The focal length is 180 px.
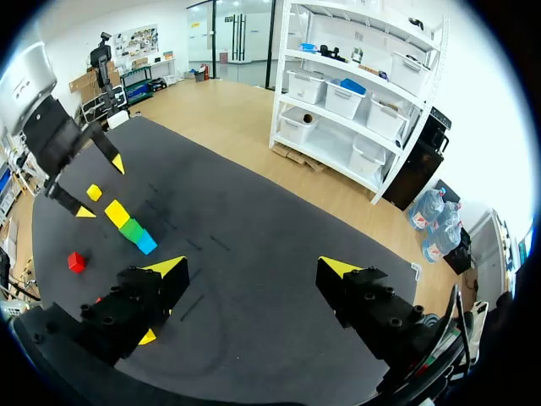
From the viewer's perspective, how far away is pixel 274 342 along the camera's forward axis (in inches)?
7.69

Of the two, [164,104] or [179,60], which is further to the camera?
[179,60]

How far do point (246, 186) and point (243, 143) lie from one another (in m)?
1.419

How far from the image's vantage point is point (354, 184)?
142.4 cm

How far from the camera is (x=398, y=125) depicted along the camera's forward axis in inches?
34.09

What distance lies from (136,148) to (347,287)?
63.6cm

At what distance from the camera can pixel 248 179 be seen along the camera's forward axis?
401 millimetres

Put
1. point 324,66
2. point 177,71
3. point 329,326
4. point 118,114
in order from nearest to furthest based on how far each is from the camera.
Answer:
point 329,326, point 324,66, point 118,114, point 177,71

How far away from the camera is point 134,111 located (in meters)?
2.222

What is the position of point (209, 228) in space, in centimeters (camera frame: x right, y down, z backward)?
(-9.2, 5.8, -31.6)

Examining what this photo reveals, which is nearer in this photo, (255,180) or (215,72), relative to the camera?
(255,180)

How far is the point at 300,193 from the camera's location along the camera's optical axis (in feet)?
4.354

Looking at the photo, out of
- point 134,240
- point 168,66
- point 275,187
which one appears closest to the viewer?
point 134,240

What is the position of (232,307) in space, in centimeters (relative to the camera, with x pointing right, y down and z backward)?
(-4.0, 16.5, -23.0)

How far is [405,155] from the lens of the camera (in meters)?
0.917

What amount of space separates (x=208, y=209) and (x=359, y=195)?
4.508 feet

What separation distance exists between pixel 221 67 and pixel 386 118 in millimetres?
3507

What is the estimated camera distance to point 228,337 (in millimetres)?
197

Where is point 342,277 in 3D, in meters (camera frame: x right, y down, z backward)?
(0.042, 0.041, -0.077)

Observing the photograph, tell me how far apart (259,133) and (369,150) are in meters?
1.136

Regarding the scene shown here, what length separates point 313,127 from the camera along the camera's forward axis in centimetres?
144.6

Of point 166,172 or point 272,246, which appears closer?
point 272,246

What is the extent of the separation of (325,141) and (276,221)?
1.427 m
